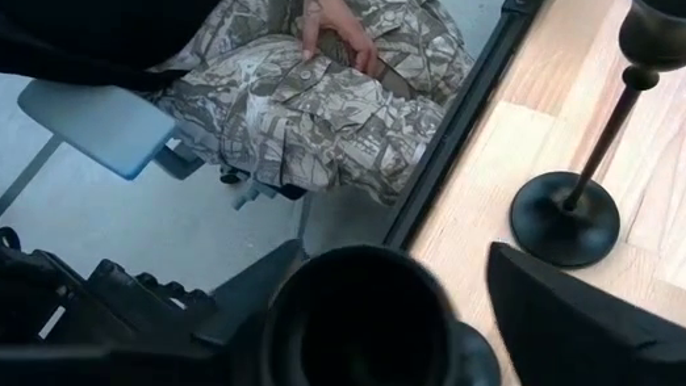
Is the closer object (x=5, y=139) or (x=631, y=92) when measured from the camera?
(x=631, y=92)

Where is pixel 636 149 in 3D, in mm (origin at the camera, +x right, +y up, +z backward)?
(207, 31, -289)

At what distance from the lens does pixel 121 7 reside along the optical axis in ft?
1.636

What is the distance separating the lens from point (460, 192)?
0.316 metres

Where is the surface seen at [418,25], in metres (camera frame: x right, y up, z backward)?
(0.104, 0.229, -0.575)

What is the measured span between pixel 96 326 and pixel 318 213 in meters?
0.820

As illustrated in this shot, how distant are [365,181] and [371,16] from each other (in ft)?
0.747

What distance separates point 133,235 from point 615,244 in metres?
1.395

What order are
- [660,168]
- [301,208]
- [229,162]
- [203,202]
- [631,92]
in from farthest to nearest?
[203,202] > [301,208] > [229,162] > [660,168] > [631,92]

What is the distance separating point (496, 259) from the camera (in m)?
0.101

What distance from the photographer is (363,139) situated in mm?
544

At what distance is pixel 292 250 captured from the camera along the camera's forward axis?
0.099m

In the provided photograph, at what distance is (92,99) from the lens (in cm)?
51.7

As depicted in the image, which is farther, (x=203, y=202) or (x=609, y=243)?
(x=203, y=202)

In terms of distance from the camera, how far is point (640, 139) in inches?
11.44

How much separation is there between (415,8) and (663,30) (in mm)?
511

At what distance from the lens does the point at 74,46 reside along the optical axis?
1.617 ft
